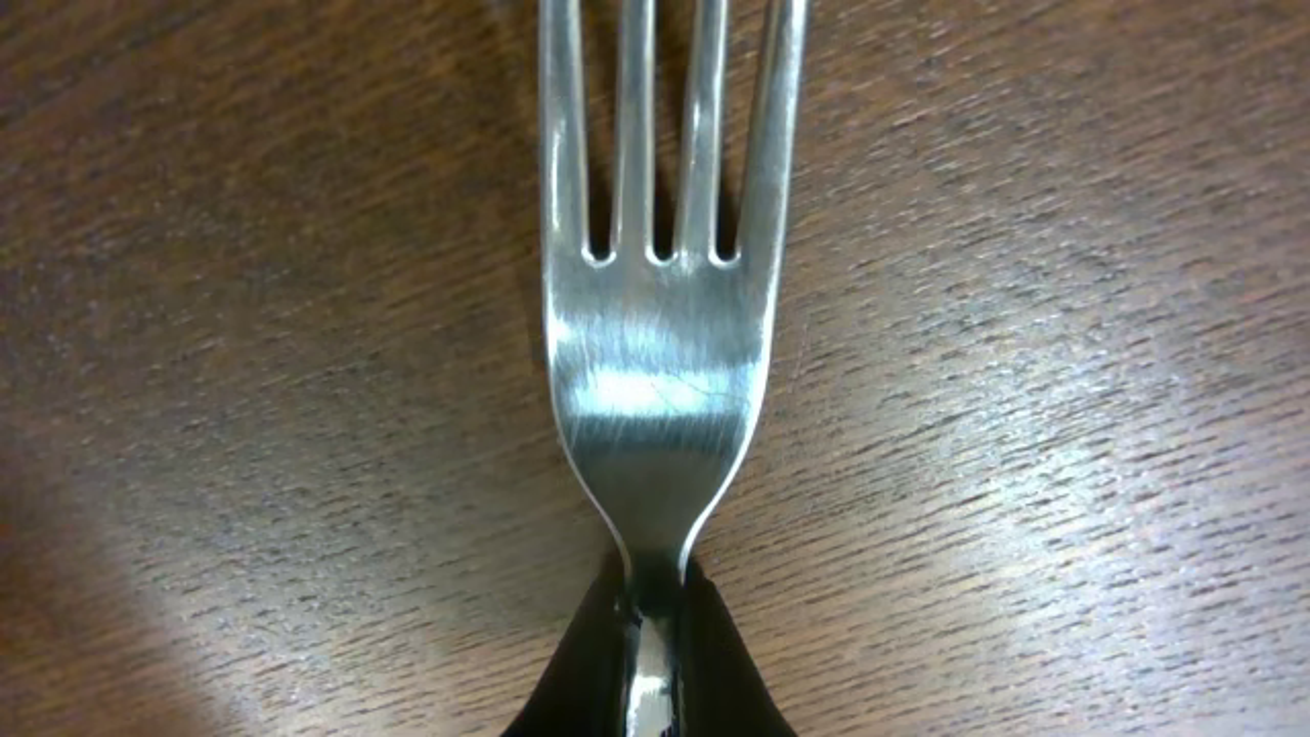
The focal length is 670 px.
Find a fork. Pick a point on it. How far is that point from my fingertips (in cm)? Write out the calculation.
Where the fingertips would meet: at (647, 609), depth: about 9.5 cm
Fork: at (658, 314), depth: about 7.2 cm
Forward = object depth - fingertip depth = 7.2 - 9.5 = -2.3 cm
Right of the fingertips: about 0.1 cm
Down from the fingertips: about -4.0 cm
Straight-line distance = sqrt(forward^2 + right^2 + down^2) = sqrt((-2.3)^2 + 0.1^2 + (-4.0)^2) = 4.6 cm
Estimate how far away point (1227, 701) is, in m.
0.10
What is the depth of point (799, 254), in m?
0.07
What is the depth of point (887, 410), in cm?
8.0
